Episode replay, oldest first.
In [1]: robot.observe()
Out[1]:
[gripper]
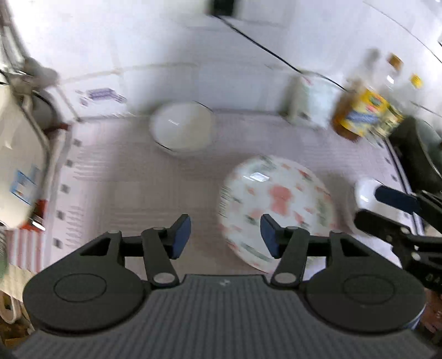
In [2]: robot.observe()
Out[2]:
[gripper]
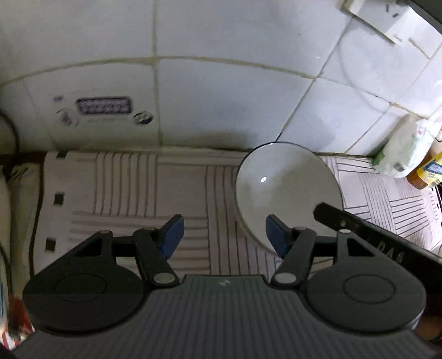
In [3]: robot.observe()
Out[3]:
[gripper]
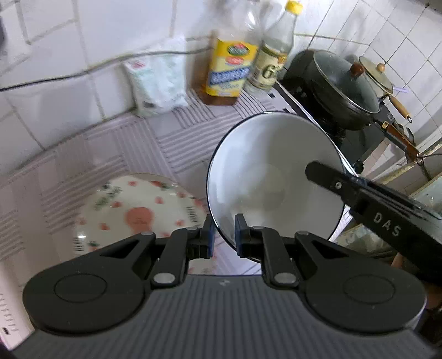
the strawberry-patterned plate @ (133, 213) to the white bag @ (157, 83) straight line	8.5 inches
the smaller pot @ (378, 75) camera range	23.7 inches
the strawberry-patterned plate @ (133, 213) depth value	11.1 inches
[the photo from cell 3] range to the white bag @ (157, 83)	12.5 inches
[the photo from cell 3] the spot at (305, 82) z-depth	20.8 inches
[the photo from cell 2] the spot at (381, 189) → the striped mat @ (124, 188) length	16.1 inches
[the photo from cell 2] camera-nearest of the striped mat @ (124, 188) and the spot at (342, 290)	the spot at (342, 290)
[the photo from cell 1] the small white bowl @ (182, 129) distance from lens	15.9 inches
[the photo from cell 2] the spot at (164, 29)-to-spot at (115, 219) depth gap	2.6 inches
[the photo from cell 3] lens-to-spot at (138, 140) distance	14.2 inches
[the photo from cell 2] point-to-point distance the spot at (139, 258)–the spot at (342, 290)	2.9 inches
